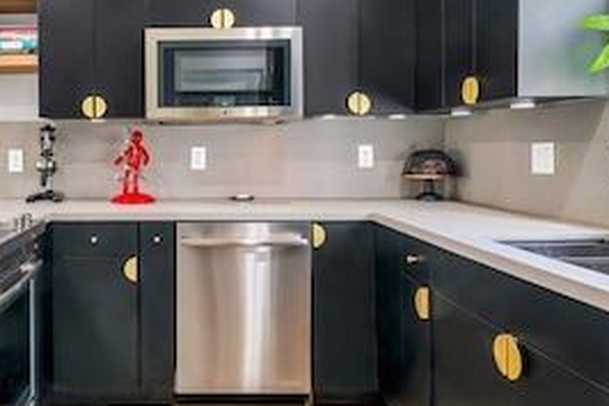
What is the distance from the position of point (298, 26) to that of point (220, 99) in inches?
20.1

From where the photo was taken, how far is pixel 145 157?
9.11ft

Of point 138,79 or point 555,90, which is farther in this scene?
point 138,79

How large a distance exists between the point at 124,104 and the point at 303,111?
2.77 feet

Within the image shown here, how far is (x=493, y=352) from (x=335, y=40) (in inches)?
61.4

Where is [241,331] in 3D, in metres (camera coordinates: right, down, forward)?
(-0.30, 0.54, 2.55)

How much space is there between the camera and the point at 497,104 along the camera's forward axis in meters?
2.27

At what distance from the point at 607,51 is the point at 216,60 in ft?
4.79

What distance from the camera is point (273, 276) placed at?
2.54m

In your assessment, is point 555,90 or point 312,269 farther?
point 312,269

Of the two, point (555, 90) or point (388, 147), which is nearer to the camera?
point (555, 90)

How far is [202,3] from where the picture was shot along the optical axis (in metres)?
2.57

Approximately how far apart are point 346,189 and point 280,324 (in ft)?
2.90

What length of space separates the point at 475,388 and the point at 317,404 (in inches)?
38.7

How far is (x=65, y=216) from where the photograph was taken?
92.2 inches

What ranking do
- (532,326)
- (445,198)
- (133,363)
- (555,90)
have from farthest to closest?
(445,198) → (133,363) → (555,90) → (532,326)

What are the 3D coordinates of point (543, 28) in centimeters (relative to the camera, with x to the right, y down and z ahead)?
(74, -58, 203)

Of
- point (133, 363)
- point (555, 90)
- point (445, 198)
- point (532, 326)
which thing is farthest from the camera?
point (445, 198)

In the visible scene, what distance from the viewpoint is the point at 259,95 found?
2624 millimetres

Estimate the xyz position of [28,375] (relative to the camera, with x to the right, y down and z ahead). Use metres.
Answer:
(-0.98, 0.60, 1.95)

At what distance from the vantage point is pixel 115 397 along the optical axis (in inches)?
98.3

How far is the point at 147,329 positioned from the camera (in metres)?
2.48

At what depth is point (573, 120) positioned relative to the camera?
230 centimetres
